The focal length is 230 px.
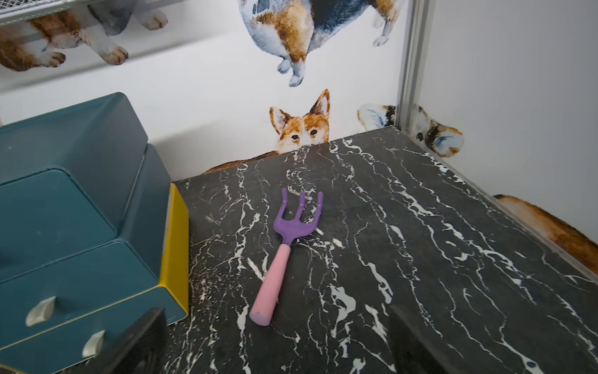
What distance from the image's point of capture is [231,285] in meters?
0.318

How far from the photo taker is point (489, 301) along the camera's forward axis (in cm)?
27.6

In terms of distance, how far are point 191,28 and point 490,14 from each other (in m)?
0.493

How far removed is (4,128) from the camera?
261mm

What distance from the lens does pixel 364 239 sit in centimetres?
35.5

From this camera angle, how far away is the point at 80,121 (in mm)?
223

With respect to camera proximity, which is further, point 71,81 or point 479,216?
point 71,81

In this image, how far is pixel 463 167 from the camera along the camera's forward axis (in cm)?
46.5

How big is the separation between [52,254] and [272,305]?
21.9 centimetres

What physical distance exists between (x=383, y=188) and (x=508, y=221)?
0.551 ft

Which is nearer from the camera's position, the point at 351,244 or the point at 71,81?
the point at 351,244

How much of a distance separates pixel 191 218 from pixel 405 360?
1.399ft

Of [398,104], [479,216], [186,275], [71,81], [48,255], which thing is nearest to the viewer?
[48,255]

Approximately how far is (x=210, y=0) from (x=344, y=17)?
26.9 cm

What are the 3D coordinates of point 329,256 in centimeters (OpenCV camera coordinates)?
(4.2, 9.3, 33.9)

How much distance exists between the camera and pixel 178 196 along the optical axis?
390mm

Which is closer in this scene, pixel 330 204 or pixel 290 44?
pixel 330 204

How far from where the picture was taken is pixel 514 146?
1.203ft

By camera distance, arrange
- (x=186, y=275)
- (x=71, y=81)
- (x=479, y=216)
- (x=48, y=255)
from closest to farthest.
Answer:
1. (x=48, y=255)
2. (x=186, y=275)
3. (x=479, y=216)
4. (x=71, y=81)

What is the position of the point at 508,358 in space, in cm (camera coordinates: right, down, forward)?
(19.6, 15.0, 23.7)

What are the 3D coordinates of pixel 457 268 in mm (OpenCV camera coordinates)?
(195, 94, 307)

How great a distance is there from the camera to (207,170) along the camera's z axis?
22.74 inches

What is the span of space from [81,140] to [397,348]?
10.24 inches
